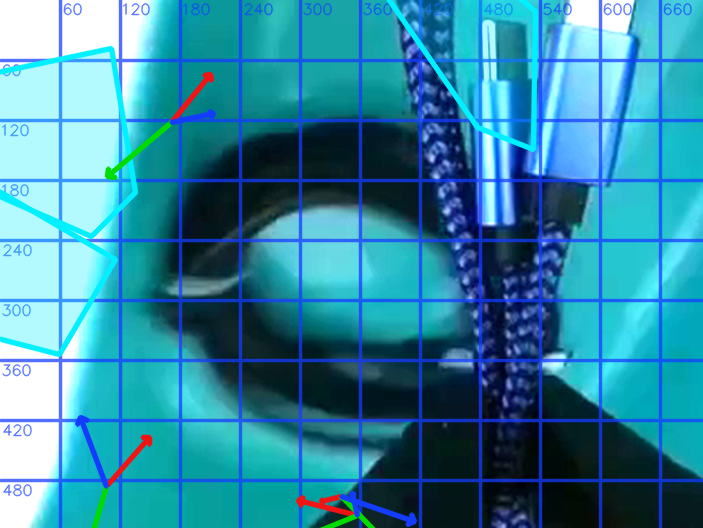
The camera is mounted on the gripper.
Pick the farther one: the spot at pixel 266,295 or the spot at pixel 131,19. spot at pixel 266,295
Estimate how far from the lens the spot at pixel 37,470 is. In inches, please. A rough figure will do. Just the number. 9
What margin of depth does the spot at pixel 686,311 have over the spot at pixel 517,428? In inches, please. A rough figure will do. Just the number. 4
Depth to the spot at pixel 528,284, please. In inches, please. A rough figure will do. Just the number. 4
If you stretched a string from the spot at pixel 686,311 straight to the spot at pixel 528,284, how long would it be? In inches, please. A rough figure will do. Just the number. 5
